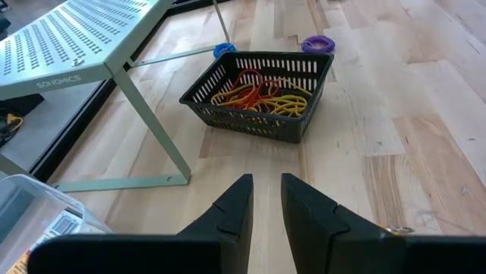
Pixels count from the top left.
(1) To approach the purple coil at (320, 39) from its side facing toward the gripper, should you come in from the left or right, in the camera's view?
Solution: left
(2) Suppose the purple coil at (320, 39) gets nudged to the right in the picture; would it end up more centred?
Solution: no
